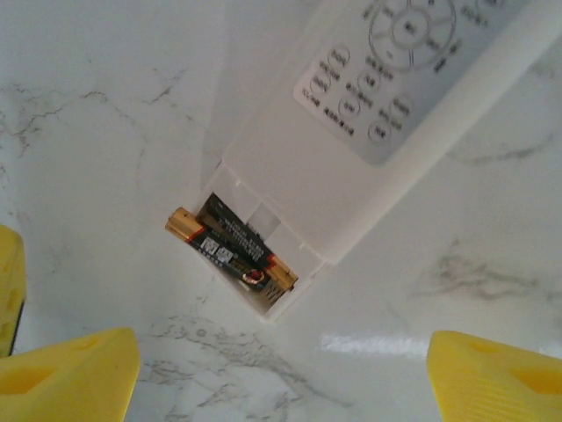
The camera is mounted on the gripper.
Point (440, 346) and the white remote control at (290, 176): which one is nearer to the camera? Answer in a sentence.
The nearer one is point (440, 346).
Does point (163, 338) or point (493, 86) sit farther from the camera? Tell me briefly.
Point (163, 338).
which is nearer, point (111, 395) or point (186, 149)
Answer in a sentence.
The closer one is point (111, 395).
Report the point-to-point distance between the white remote control at (290, 176) and point (186, 149). Measure in cm. No need to be exact. Tell me briefly.
About 6 centimeters.
How far does point (413, 272) lie from the point of view of this shot (cm)? No need to be exact. Answer in a sentence.
It's about 12 centimeters away.
I want to know how far point (163, 338) is from point (111, 395). Measure in cm. No need to be exact. Tell me briefly.
~10 centimeters
